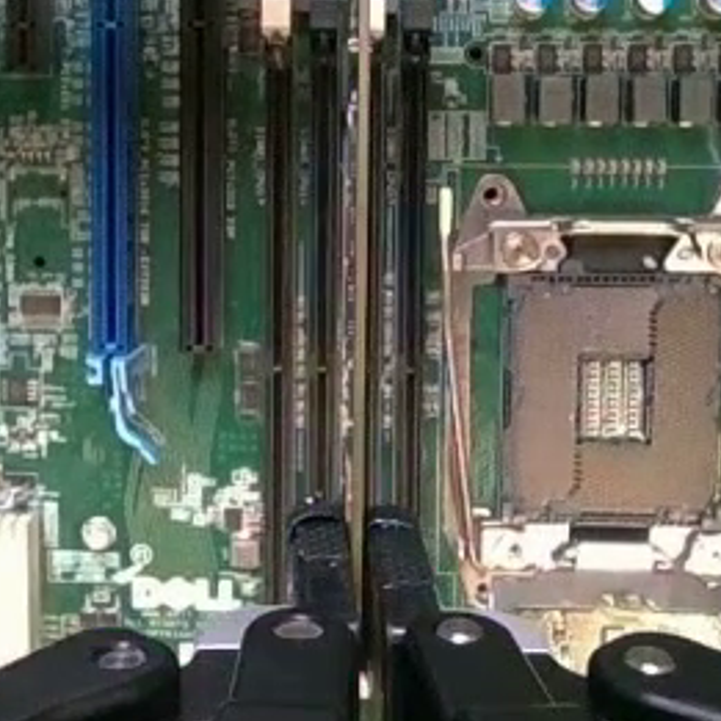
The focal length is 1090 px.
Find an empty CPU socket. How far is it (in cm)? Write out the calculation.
Position in the image: (609, 388)
Edge pixels: (618, 219), (618, 570)
Size in pixels = 570 - 219 = 351 px
Physical size ≈ 8.0 cm
Distance from the camera = focal length · physical size / size in pixels = 1090 · 8.0 / 351 = 24.8 cm
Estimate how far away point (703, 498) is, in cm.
24.9
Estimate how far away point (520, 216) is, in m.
0.249
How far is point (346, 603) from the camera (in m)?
0.117
